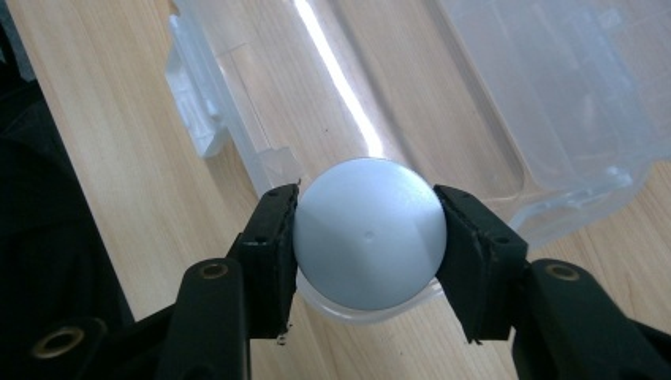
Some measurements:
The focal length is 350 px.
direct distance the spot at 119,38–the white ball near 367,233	0.312 meters
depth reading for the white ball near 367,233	0.083 meters
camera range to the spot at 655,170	0.268 meters
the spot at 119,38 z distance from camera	0.288 meters
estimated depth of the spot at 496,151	0.273 meters
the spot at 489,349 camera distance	0.258 meters
